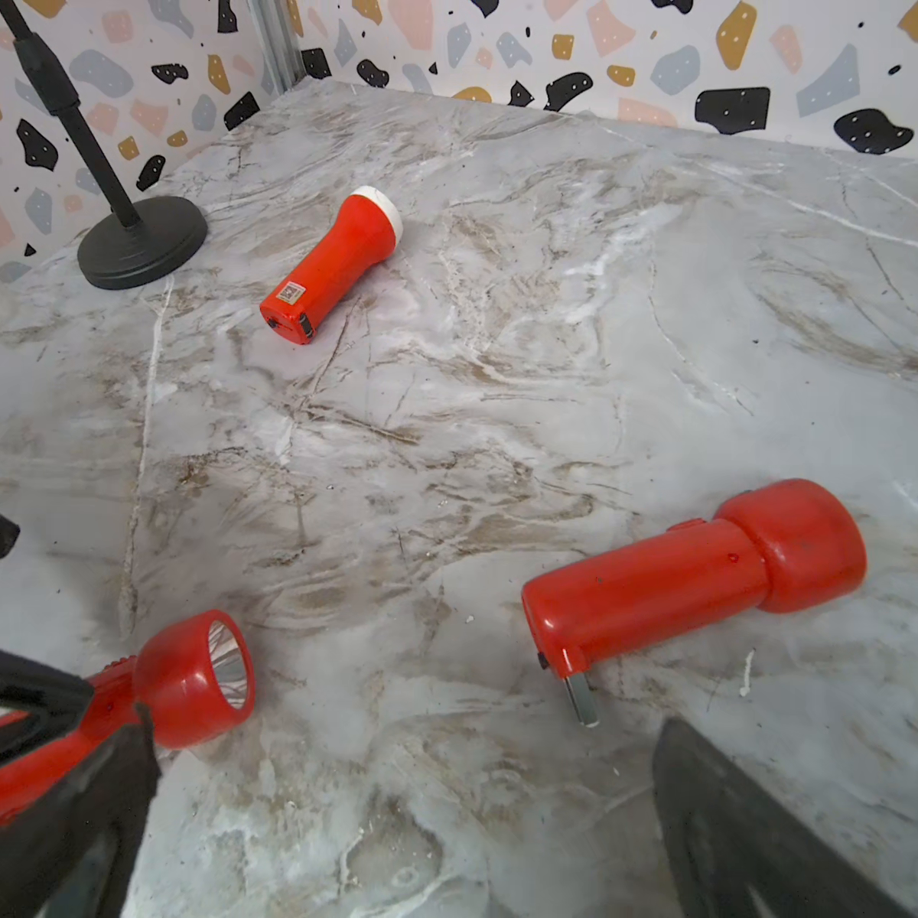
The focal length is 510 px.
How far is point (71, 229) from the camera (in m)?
0.570
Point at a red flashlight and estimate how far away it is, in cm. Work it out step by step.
Location: (777, 552)
Opposite edges: (543, 663), (843, 506)
Apparent size = √((843 − 543)² + (663 − 506)²) = 339 px
True size ≈ 12.3 cm
Distance from the camera = focal length × true size / apparent size = 510 × 12.3 / 339 = 18.5 cm
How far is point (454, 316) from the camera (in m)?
0.352
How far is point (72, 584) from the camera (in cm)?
28.1
